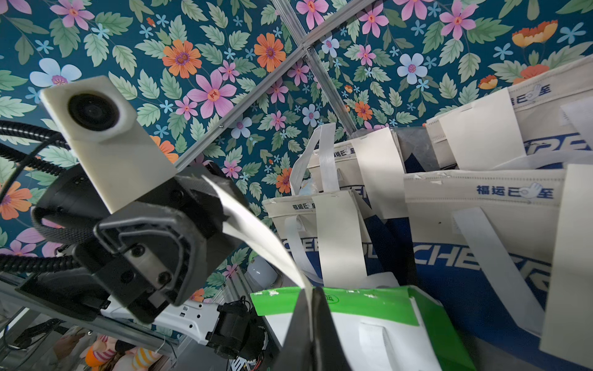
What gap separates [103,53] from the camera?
0.52m

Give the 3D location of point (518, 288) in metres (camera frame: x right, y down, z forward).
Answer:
(0.194, 0.093, 0.190)

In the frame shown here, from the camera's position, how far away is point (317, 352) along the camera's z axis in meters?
0.06

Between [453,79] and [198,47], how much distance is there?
73.0 cm

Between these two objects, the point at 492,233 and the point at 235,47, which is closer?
the point at 492,233

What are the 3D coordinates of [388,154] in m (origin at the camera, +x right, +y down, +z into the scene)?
(0.125, -0.037, 0.317)

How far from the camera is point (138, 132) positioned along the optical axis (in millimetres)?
149

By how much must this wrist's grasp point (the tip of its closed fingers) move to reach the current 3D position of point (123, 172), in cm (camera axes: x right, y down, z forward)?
(-12.1, -5.6, 4.1)

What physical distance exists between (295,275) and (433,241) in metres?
0.23

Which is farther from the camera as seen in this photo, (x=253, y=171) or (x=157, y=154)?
(x=253, y=171)

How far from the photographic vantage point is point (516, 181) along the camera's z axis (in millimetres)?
183

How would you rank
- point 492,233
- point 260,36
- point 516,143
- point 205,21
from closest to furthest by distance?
point 492,233
point 516,143
point 205,21
point 260,36

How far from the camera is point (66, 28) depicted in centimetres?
47.8

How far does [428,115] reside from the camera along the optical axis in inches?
26.72

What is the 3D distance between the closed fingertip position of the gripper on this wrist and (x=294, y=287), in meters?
0.15

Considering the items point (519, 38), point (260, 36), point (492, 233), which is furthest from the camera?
point (260, 36)

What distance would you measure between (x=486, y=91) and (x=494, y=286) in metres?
0.52

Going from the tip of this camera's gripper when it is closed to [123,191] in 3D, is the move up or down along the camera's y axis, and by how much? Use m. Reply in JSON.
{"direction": "up", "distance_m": 0.044}

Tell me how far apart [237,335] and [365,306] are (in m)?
0.37

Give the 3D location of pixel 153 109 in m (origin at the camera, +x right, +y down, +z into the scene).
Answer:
(-0.430, -0.188, 0.583)

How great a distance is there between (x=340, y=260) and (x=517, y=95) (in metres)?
0.28

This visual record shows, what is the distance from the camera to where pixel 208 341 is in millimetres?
418

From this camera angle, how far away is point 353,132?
96.5 cm

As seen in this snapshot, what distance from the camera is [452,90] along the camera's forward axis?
575 millimetres

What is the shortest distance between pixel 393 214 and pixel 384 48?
510 millimetres

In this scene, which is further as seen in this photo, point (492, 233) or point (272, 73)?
point (272, 73)

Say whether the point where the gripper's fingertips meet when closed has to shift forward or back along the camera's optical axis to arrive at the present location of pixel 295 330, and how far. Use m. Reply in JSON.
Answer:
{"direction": "back", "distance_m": 0.025}
